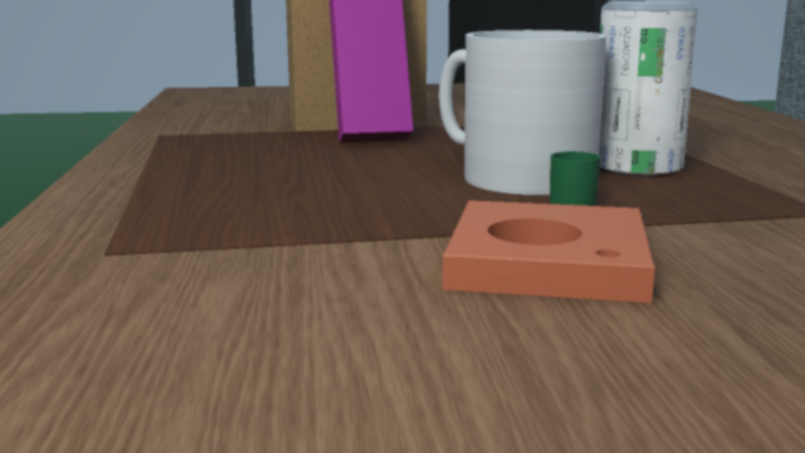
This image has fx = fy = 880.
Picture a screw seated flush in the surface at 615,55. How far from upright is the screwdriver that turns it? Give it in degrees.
90

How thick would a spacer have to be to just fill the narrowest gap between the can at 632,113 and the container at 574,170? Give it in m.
0.075

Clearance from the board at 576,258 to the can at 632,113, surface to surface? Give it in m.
0.149

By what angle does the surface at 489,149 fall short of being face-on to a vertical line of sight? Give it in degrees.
89

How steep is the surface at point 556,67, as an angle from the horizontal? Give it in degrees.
90

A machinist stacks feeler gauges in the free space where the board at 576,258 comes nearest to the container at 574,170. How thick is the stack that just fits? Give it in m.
0.051

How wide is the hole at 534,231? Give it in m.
0.048

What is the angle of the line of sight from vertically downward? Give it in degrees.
74

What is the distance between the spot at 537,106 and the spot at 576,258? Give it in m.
0.192

